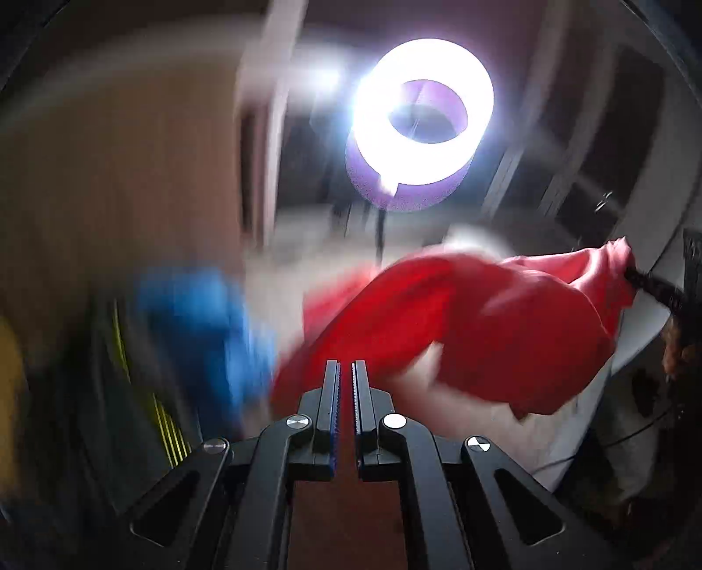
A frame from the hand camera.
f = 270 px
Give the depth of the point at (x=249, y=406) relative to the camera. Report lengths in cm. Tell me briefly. Looking through the camera, the point at (x=249, y=406) is about 29.0 cm away.
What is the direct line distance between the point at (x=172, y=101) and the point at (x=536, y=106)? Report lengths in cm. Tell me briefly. Going straight from the point at (x=172, y=101) to the point at (x=536, y=106) covers 94.5 cm.
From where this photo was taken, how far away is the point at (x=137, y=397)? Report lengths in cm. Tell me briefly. The point at (x=137, y=397) lies at roughly 19.2 cm from the camera.
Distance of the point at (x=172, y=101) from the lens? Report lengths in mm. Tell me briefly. Relative to the camera, the point at (x=172, y=101) sits at a depth of 219 mm.
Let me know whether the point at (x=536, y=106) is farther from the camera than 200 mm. Yep.
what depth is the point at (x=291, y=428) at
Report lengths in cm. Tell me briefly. In camera coordinates, the point at (x=291, y=428) has a depth of 7.0 cm.
